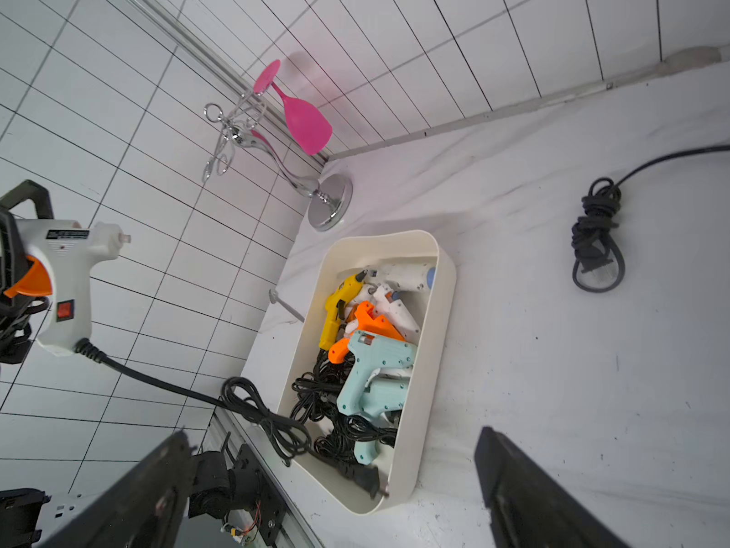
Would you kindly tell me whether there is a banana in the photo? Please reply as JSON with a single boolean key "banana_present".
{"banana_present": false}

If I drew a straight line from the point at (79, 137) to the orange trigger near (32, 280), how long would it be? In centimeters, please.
Roughly 47.8 cm.

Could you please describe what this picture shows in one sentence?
A white bin full of colourful glue guns and black cords sits on a pale marbled counter against a tiled wall, with a pink utensil in a metal holder behind it and a white glue gun with a black cord held up at the left.

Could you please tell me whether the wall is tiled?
Yes, it is tiled.

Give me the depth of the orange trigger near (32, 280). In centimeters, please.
Roughly 22.9 cm.

